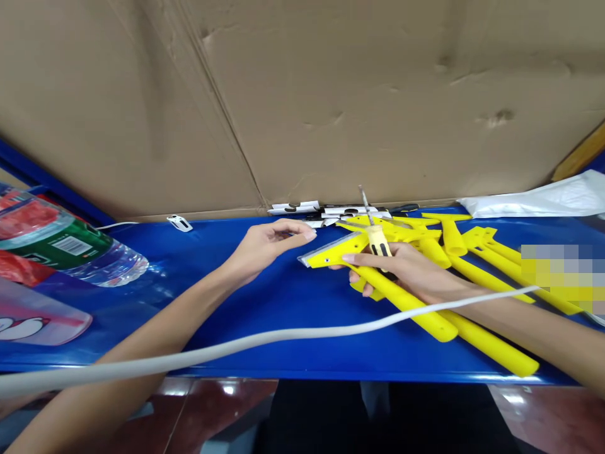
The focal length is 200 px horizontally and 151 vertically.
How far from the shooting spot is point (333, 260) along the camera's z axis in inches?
10.88

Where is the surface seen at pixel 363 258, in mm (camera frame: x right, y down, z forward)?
(78, 53, 248)

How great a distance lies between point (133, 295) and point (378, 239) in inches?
16.96

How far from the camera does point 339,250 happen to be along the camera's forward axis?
0.280 metres

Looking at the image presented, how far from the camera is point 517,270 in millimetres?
312

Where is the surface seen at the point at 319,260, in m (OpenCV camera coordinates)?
(0.024, 0.063, 0.280)

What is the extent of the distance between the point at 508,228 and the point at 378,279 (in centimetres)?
41.4

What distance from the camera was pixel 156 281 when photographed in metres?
0.443

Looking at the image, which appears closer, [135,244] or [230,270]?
[230,270]

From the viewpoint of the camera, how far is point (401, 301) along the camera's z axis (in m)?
0.234

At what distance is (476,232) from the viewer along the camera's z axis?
14.03 inches

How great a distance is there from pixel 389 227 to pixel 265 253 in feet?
0.877

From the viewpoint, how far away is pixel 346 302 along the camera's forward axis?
13.88 inches

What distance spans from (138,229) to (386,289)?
0.697 meters

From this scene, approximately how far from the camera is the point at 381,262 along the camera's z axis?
23.9cm

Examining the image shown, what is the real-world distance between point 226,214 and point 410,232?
0.443 metres

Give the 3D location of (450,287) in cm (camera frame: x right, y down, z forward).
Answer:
(16.6, 9.1, 21.5)

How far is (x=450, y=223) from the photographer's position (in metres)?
0.399

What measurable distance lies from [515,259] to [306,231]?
1.158 feet
